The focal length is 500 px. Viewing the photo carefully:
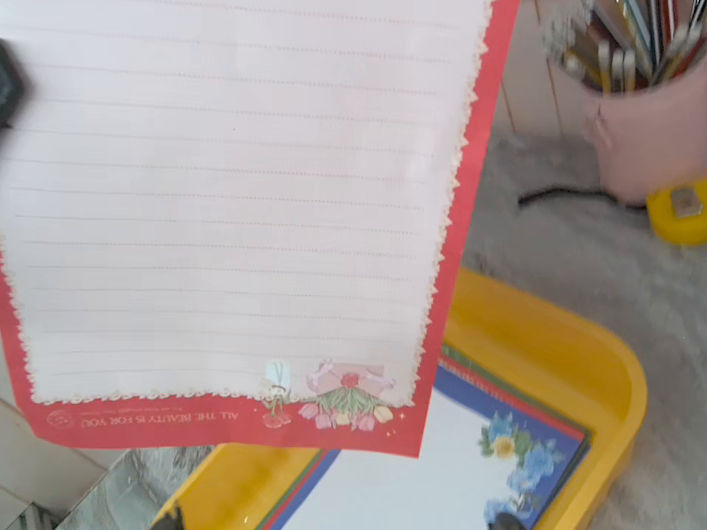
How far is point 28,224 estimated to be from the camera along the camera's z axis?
0.510 feet

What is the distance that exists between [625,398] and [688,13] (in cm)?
28.7

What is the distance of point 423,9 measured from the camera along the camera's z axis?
0.14 meters

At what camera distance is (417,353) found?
0.634 ft

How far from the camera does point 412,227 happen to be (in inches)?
6.81

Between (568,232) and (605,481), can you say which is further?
(568,232)

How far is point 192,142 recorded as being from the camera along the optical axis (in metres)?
0.15

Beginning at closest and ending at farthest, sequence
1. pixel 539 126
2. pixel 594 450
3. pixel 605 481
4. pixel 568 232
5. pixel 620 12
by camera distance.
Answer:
pixel 605 481 → pixel 594 450 → pixel 620 12 → pixel 568 232 → pixel 539 126

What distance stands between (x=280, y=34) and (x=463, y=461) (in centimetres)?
33.1

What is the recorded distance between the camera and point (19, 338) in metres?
0.17

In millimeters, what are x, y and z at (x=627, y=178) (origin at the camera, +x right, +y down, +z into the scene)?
(254, -75, 468)

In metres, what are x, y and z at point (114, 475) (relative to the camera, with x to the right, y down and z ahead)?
(-0.278, 0.228, 0.566)

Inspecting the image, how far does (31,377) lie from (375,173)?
0.14m

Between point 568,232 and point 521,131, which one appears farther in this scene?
point 521,131

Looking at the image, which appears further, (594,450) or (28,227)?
(594,450)

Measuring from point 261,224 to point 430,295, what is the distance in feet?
0.22

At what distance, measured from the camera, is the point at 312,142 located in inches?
6.19

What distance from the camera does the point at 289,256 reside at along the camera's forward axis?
174mm

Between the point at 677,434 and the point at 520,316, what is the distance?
4.84 inches

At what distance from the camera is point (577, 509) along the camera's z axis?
267 millimetres

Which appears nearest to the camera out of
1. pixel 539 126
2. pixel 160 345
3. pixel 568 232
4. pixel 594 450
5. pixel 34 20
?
pixel 34 20

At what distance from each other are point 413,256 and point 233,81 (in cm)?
8.1

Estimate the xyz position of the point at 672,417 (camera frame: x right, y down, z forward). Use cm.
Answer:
(21.6, 9.6, 34.2)
